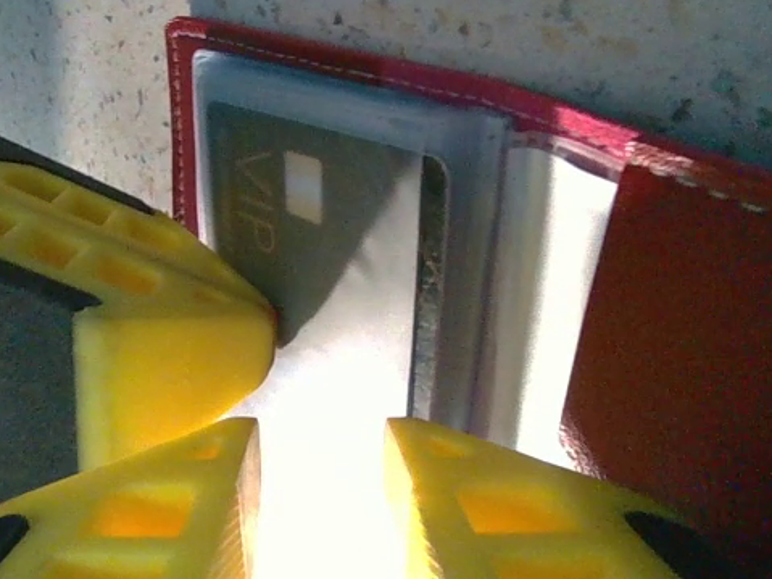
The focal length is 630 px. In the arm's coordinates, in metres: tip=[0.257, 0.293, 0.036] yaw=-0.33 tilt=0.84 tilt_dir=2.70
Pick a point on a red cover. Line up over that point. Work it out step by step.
Red cover: at (698, 384)
Spot straight below the gripper: (392, 402)
Error right in the image ≈ 0.040 m
Error up in the image ≈ 0.022 m
Image right, in the arm's axes = (cos(yaw), sin(yaw)) = (cos(-0.33), sin(-0.33)) = (0.946, -0.324)
Image up, in the arm's axes = (-sin(yaw), cos(yaw)) = (0.324, 0.946)
Move = error right × image right + error up × image up = 0.040 × (0.946, -0.324) + 0.022 × (0.324, 0.946) = (0.045, 0.008) m
Target = tip + move = (0.257, 0.293) + (0.045, 0.008) = (0.302, 0.301) m
Length of the move = √(0.045² + 0.008²) = 0.046 m
Lined up before the move (within 0.02 m)? 0.046 ≥ 0.02, so no
